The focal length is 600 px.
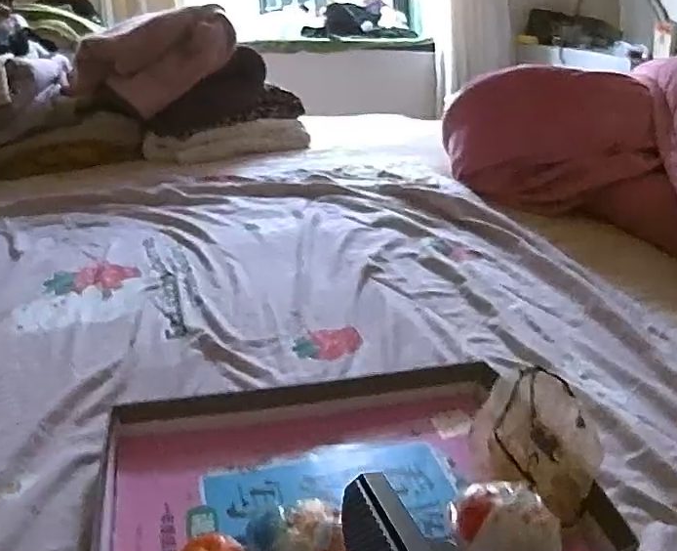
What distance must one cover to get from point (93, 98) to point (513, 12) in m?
2.617

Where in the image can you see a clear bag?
(536, 440)

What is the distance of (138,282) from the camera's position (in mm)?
648

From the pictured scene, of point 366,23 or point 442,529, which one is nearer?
point 442,529

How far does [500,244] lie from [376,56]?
244.1cm

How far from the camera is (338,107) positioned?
3.020 metres

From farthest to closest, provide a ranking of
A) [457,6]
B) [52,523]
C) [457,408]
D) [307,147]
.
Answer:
[457,6]
[307,147]
[457,408]
[52,523]

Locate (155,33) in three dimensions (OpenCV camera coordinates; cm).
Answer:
(-36.9, -53.3, 119.6)

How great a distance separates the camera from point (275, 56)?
284.0 centimetres

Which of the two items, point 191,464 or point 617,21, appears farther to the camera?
point 617,21

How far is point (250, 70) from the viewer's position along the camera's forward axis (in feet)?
4.213

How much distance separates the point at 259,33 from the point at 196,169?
211.6 centimetres

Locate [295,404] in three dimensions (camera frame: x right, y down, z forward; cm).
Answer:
(-3.1, 9.7, 44.8)

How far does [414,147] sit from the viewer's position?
1.366 meters

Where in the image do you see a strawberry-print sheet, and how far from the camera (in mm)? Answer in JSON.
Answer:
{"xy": [82, 288], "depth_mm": 629}

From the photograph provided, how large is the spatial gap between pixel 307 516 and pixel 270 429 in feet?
0.498

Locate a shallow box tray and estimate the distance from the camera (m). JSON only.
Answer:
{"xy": [277, 401], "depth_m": 0.444}

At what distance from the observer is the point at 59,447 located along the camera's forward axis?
15.25 inches

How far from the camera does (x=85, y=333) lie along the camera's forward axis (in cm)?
54.1

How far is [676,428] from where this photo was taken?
44.3 centimetres
